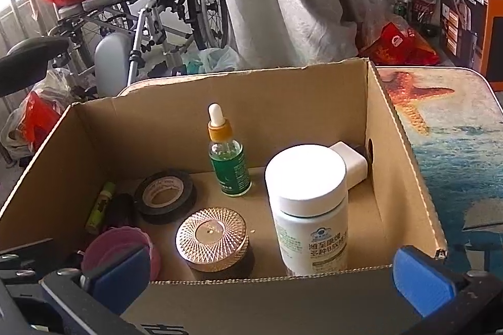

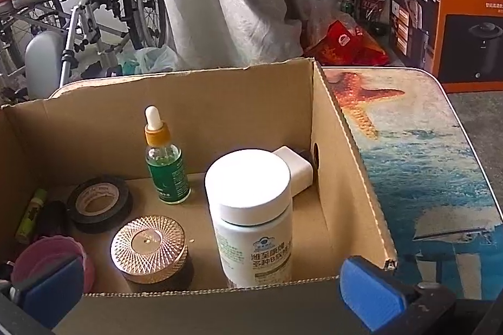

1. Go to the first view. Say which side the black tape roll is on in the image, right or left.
Left
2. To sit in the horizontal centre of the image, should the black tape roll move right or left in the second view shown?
Right
